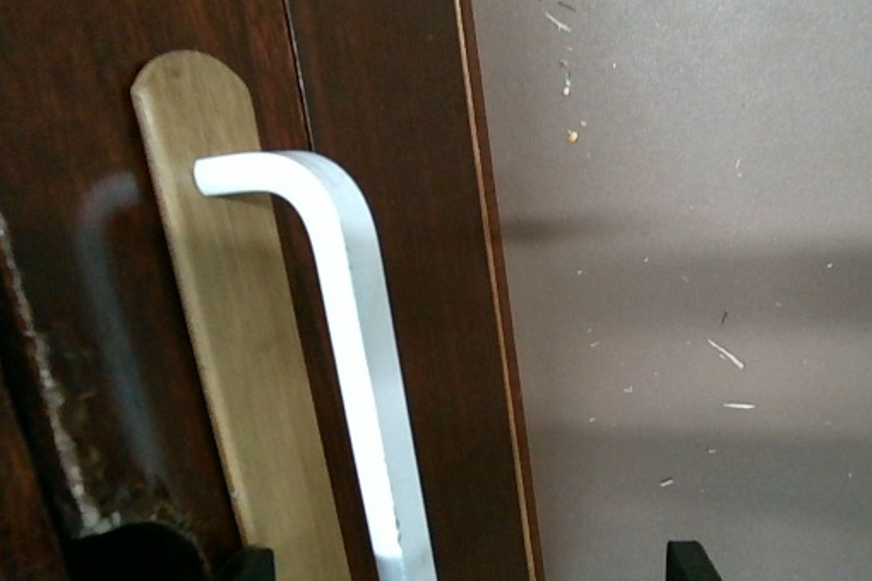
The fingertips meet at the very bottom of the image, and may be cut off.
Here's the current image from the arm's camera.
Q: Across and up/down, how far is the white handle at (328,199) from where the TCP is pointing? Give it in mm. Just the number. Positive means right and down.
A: -25, -87
